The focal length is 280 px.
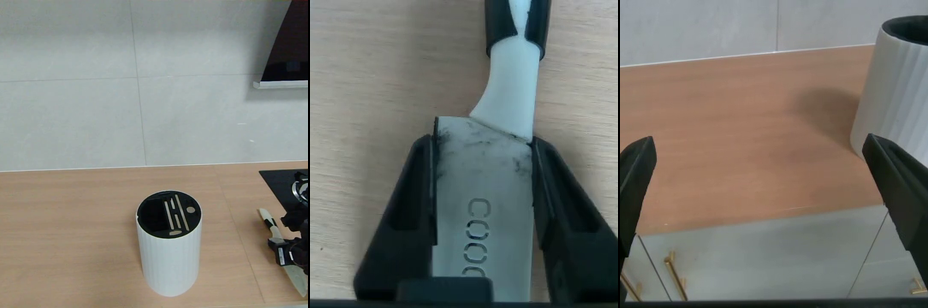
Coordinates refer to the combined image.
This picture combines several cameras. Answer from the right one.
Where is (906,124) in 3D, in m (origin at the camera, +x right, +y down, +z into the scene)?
(0.185, -0.041, 0.413)

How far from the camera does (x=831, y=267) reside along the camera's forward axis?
1.896ft

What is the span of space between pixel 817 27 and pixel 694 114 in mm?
514

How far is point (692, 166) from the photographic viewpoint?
1.506ft

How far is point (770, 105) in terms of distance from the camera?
632mm

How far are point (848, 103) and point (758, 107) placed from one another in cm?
20.7

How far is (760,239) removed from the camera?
17.44 inches

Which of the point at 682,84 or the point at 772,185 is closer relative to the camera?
the point at 772,185

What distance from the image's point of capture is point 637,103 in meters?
0.62

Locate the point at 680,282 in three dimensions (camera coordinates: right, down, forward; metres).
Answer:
(-0.164, 0.228, 0.467)

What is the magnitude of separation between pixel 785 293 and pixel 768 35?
71.6cm

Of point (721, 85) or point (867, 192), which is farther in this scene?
point (721, 85)

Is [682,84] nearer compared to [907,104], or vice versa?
[907,104]

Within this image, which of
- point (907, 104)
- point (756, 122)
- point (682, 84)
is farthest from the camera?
point (682, 84)

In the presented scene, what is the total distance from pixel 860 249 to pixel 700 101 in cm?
46.3

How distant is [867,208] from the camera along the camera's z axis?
430 millimetres

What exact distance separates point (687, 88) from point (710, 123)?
0.18 meters

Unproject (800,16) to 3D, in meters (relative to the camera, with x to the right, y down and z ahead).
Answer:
(0.075, -0.409, 0.840)

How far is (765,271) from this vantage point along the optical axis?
0.53 m

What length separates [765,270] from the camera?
524 mm

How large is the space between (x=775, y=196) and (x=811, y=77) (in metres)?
0.45

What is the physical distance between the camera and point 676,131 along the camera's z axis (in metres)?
0.54

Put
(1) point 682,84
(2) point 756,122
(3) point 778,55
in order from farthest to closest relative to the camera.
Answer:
(3) point 778,55, (1) point 682,84, (2) point 756,122
